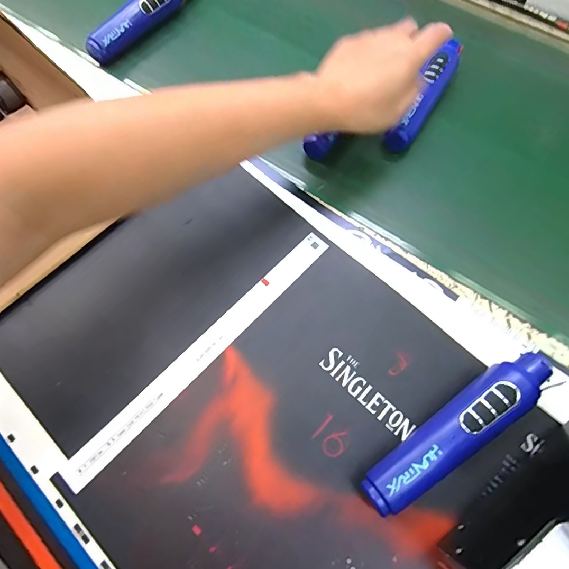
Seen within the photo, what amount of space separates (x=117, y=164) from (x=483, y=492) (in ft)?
1.15

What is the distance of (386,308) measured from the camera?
13.23 inches

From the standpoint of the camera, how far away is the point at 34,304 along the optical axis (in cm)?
33.7

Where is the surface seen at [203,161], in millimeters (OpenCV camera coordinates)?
(-60, -92, 272)

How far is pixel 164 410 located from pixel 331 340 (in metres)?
0.15

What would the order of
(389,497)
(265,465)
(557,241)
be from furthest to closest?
(557,241) → (265,465) → (389,497)

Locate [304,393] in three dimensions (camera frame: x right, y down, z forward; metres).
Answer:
(0.017, 0.092, 0.310)

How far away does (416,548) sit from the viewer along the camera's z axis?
26.6cm

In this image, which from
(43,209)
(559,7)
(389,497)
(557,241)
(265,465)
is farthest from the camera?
(559,7)

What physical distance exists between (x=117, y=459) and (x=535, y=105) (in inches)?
22.96

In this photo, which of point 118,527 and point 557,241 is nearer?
point 118,527

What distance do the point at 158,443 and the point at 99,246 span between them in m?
0.20

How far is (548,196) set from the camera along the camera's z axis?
1.359 ft

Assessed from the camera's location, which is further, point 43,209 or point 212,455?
point 212,455

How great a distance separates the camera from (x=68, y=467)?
28.3 centimetres

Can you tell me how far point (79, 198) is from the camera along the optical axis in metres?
0.23

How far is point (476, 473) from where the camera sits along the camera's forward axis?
28.8 cm

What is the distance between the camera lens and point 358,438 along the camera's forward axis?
29.6 cm

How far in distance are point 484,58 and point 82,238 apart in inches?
20.65

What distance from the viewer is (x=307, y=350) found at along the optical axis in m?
0.32

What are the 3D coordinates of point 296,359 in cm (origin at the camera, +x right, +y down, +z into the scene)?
(1.0, 6.6, 32.1)

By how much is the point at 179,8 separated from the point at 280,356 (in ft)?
1.65
